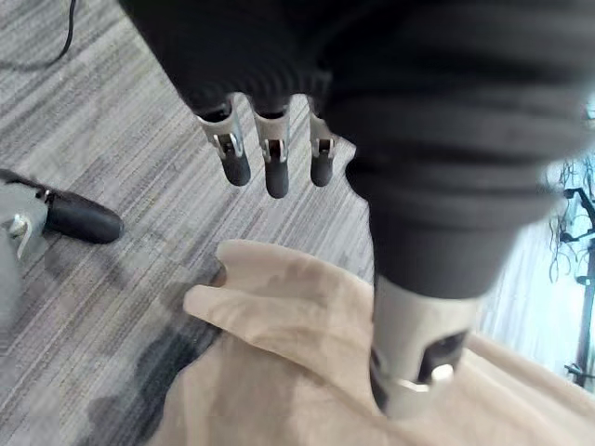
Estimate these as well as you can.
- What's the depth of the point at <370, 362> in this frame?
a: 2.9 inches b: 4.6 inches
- a: 2.9 inches
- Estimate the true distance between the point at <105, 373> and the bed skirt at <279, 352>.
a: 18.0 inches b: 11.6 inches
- a: 18.0 inches
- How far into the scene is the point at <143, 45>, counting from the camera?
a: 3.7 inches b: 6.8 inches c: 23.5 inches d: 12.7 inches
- c: 23.5 inches
